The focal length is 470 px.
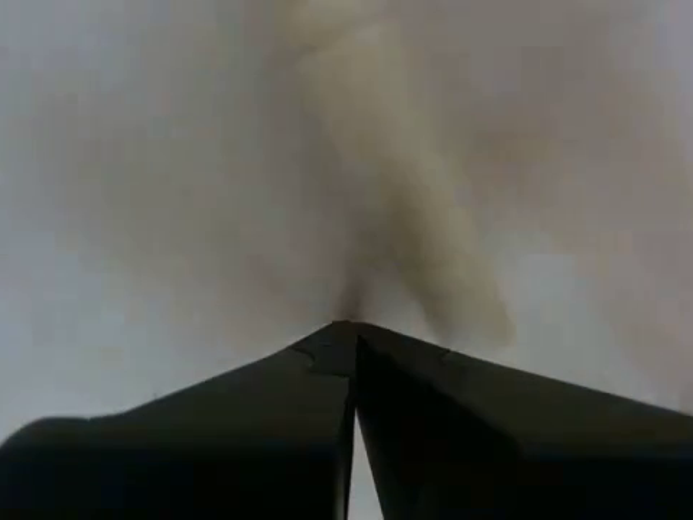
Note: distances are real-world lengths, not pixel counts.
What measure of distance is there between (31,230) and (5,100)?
0.03m

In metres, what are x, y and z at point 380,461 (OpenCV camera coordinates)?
(0.006, 0.036, 0.083)

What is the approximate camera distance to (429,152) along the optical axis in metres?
0.10

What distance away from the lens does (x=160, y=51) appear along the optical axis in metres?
0.08

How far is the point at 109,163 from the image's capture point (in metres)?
0.09

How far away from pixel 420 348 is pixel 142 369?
0.07m

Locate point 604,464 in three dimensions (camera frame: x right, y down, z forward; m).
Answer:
(0.021, 0.017, 0.040)

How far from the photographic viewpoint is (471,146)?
9.9 centimetres

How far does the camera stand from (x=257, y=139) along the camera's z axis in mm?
93

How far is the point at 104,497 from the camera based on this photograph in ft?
0.11

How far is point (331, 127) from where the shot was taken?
0.309 ft

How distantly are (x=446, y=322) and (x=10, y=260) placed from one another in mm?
101

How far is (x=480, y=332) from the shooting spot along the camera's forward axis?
0.393 ft

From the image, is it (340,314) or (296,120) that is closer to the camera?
(296,120)

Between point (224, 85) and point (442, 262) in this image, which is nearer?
point (224, 85)

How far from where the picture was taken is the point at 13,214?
0.09 m

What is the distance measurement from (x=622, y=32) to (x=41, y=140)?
115 mm

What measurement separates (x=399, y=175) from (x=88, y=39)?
65 millimetres

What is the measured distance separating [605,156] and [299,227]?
6.7 centimetres

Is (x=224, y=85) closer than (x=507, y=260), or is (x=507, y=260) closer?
(x=224, y=85)

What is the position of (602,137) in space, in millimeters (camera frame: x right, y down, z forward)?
(53, -26, 102)
